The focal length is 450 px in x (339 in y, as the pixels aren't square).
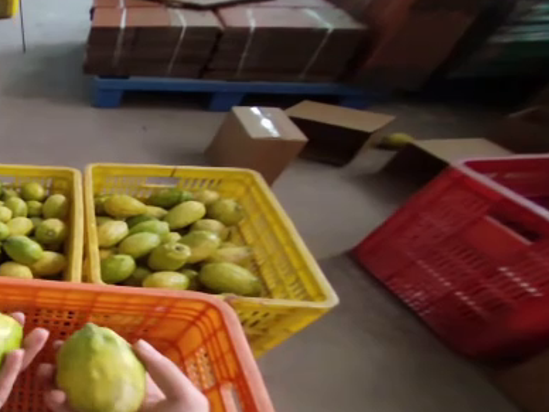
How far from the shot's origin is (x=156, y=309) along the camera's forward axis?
698mm

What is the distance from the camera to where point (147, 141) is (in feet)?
5.92

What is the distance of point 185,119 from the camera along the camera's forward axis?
203.9 centimetres

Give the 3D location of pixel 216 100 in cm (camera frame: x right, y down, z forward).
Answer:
(-18.5, -54.1, 215.9)

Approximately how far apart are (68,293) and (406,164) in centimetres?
155.2

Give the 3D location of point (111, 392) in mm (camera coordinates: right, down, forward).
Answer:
(-66, 140, 263)

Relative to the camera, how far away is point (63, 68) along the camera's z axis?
7.230 ft

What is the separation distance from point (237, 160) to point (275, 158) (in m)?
0.09

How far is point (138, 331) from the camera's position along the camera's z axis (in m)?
0.74

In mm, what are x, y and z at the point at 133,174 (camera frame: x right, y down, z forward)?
(-246, -117, 1129)

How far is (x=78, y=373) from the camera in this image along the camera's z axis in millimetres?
267

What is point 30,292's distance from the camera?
23.97 inches

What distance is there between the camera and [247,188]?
1.20 meters

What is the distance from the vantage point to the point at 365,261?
1.55 metres
